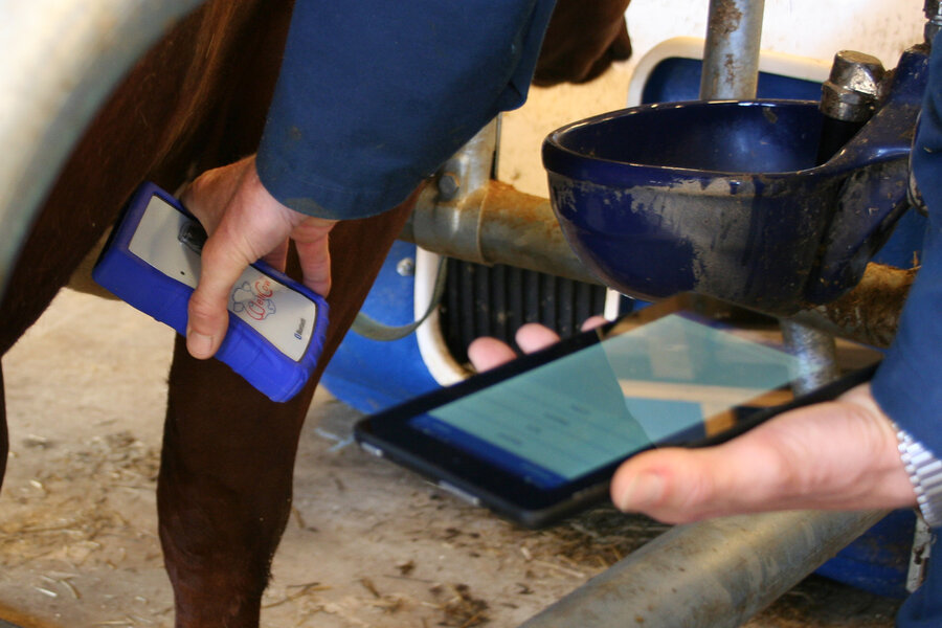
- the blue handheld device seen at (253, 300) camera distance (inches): 41.9
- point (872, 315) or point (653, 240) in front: point (653, 240)
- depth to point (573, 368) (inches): 57.9
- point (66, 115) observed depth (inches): 26.9
